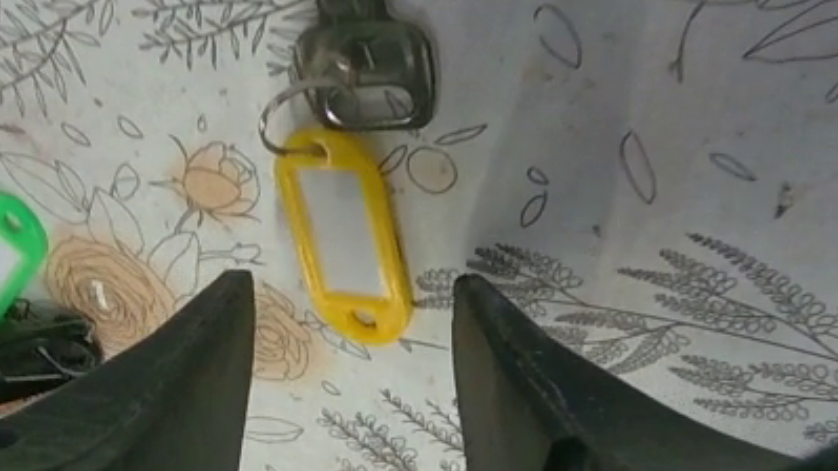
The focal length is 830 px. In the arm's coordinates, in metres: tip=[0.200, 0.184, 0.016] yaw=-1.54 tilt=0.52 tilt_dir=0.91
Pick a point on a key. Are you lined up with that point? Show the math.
Key: pixel (355, 43)
Spot straight below the gripper: (375, 258)
Gap right in the image ~ -0.004 m
Gap up in the image ~ 0.043 m
Image right, in the arm's axes = (cos(yaw), sin(yaw)) = (cos(-1.54), sin(-1.54)) = (0.031, -1.000)
Image up, in the arm's axes = (-sin(yaw), cos(yaw)) = (1.000, 0.031)
Move = gap right * image right + gap up * image up = -0.004 * (0.031, -1.000) + 0.043 * (1.000, 0.031) = (0.043, 0.005) m
Goal = tip + move = (0.200, 0.184) + (0.043, 0.005) = (0.243, 0.189) m
Length of the move = sqrt(0.043**2 + 0.005**2) = 0.043 m
Lined up (within 0.02 m)? 0.043 >= 0.02, so no
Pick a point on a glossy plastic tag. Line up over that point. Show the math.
Glossy plastic tag: pixel (332, 188)
Spot straight below the gripper: (375, 258)
Gap right in the image ~ -0.010 m
Gap up in the image ~ 0.013 m
Image right, in the arm's axes = (cos(yaw), sin(yaw)) = (cos(-1.54), sin(-1.54)) = (0.031, -1.000)
Image up, in the arm's axes = (-sin(yaw), cos(yaw)) = (1.000, 0.031)
Move = gap right * image right + gap up * image up = -0.010 * (0.031, -1.000) + 0.013 * (1.000, 0.031) = (0.013, 0.010) m
Goal = tip + move = (0.200, 0.184) + (0.013, 0.010) = (0.213, 0.194) m
Length of the move = sqrt(0.013**2 + 0.010**2) = 0.016 m
Lined up to begin with (within 0.02 m)? 0.016 < 0.02, so yes
